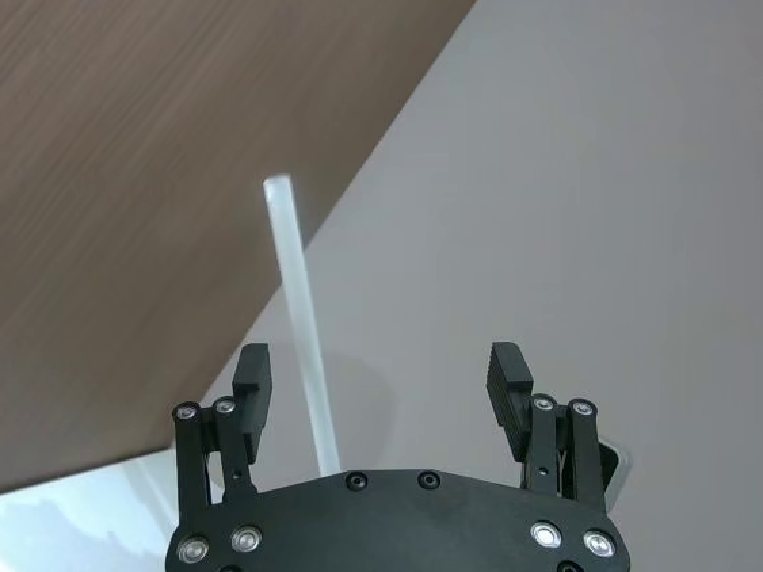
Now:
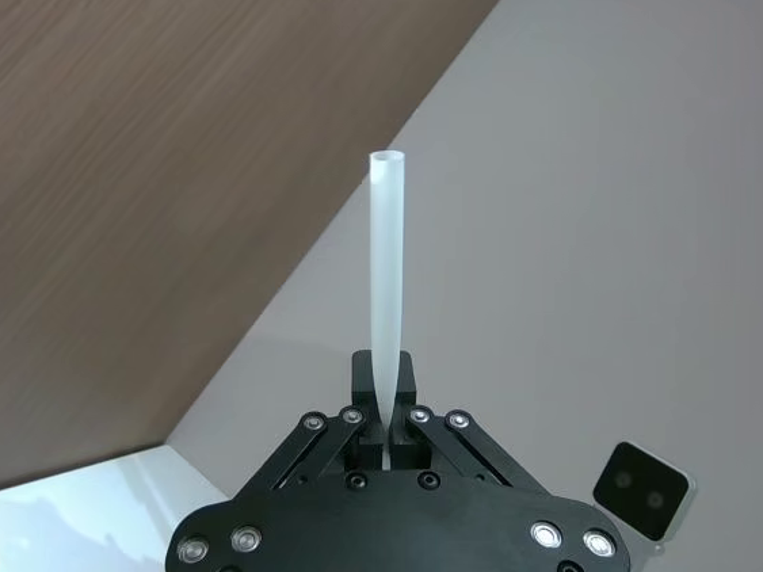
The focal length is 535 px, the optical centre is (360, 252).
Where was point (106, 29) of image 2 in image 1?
[65, 70]
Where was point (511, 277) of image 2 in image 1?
[495, 272]
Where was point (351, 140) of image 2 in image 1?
[330, 148]
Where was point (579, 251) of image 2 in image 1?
[560, 243]
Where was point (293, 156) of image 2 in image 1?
[269, 168]
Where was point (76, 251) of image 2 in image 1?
[59, 269]
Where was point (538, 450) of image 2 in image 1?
hidden
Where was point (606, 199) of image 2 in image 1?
[585, 192]
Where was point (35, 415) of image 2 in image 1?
[35, 422]
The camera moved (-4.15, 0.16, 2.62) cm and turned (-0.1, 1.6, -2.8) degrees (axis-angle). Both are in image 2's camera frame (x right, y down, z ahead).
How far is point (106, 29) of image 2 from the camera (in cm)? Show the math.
In image 1: (65, 70)
Lens distortion: small
Without the rotation = (65, 70) rotated by (0.1, -1.6, 2.8) degrees = (55, 51)
Disparity in x = 55 - 106 = -51 px
Pixels from centre = 55 - 360 = -305 px
Depth = (focal length * move right - pixels from centre * move ahead) / disparity = (535 * (-4.15) - (-305) * 2.62) / (-51) = (-2220.25 - (-799.1)) / (-51) = -1421.15 / (-51) = 27.9 cm
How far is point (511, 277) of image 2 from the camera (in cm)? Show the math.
In image 1: (495, 272)
Lens distortion: small
Without the rotation = (495, 272) rotated by (0.1, -1.6, 2.8) degrees = (478, 277)
Disparity in x = 478 - 511 = -33 px
Pixels from centre = 478 - 360 = 118 px
Depth = (focal length * move right - pixels from centre * move ahead) / disparity = (535 * (-4.15) - 118 * 2.62) / (-33) = (-2220.25 - 309.16) / (-33) = -2529.41 / (-33) = 76.6 cm
